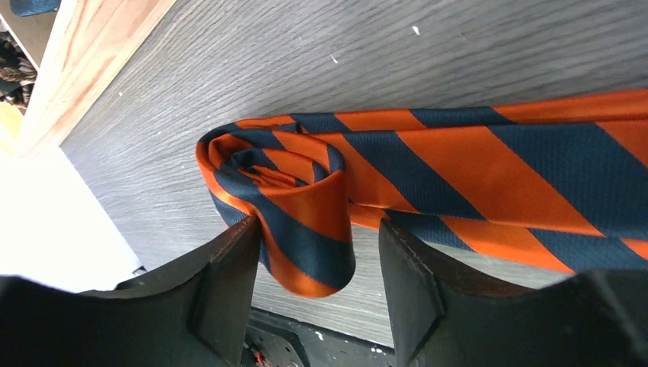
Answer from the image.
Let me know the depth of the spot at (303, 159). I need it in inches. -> 5.8 in
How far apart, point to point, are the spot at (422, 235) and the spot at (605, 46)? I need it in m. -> 0.085 m
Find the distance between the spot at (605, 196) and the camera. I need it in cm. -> 8.9 cm
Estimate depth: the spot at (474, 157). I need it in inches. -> 4.2 in
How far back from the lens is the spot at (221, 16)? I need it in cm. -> 15.2 cm
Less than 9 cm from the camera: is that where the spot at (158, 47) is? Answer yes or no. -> No
